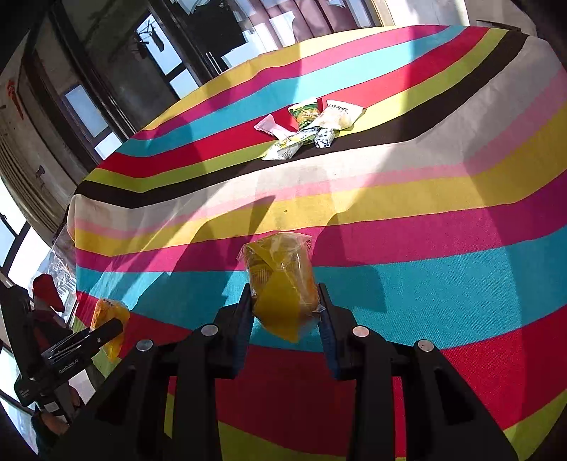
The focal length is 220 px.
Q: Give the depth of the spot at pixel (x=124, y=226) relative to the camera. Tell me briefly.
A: The distance from the camera to the spot at pixel (x=124, y=226) is 430 millimetres.
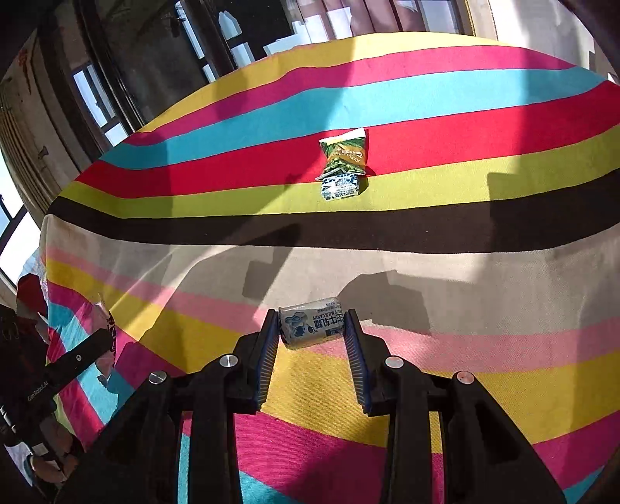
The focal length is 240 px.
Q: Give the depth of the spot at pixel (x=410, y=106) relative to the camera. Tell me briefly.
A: The distance from the camera to the spot at pixel (x=410, y=106) is 212 millimetres.
